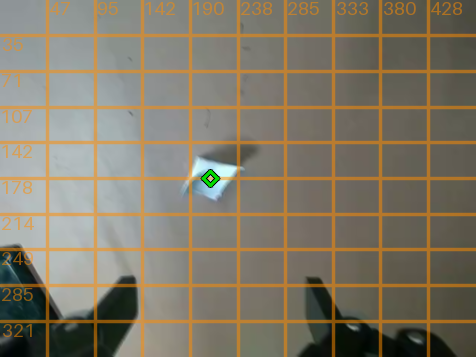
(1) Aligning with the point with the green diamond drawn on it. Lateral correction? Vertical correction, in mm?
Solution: 27 mm to the left; 34 mm up
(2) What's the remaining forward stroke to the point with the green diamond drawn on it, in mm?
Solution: about 193 mm
